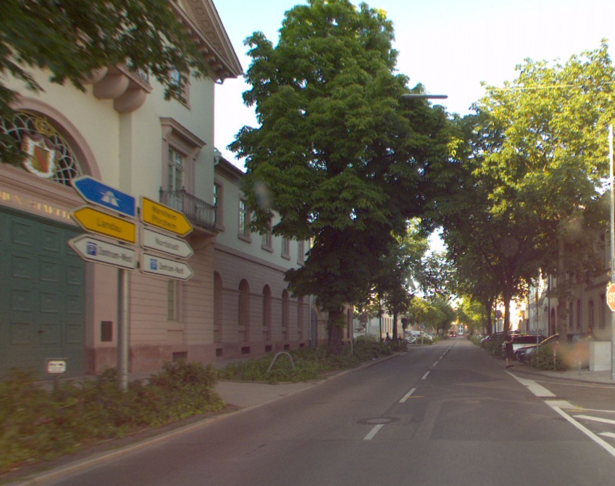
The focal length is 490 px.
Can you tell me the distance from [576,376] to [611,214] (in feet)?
18.8

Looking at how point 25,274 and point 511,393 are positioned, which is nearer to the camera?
point 511,393

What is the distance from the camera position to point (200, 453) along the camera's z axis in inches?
275

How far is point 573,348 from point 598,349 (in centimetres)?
163

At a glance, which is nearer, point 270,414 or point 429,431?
point 429,431

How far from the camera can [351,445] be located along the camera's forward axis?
260 inches

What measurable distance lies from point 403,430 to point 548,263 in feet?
61.1

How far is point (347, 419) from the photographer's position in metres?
8.75

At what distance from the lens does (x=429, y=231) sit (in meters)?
25.7

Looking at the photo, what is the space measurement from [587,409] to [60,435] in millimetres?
8744

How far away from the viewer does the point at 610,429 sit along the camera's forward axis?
646 cm

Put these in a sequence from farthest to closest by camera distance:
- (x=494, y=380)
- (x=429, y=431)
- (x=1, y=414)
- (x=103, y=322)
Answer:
(x=103, y=322), (x=494, y=380), (x=429, y=431), (x=1, y=414)

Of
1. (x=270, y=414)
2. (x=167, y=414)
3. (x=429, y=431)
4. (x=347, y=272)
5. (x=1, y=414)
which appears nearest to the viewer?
(x=1, y=414)

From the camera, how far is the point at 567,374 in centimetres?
1584

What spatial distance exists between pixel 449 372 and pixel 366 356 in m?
8.28

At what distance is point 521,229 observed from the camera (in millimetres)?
22046

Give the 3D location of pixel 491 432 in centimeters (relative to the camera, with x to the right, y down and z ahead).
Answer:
(267, 275, 664)

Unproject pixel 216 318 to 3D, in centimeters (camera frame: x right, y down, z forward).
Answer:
(-399, 359, 2537)

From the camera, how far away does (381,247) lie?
2346 cm

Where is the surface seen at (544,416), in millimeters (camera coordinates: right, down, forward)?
(4235, 3055, 7929)

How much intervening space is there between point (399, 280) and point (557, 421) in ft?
87.5

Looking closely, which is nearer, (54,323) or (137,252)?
(137,252)

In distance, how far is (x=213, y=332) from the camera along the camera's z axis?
82.8 feet
